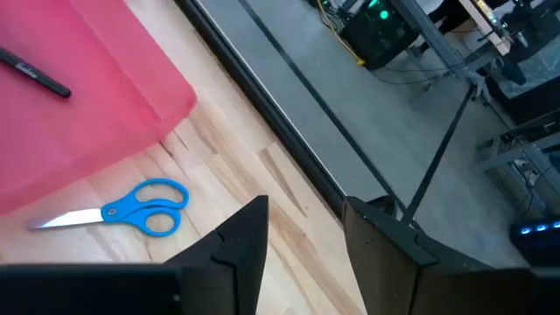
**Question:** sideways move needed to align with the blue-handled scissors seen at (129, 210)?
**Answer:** From here, 0.149 m to the left.

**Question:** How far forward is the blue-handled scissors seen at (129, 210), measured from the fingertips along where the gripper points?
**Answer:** 0.129 m from the fingertips.

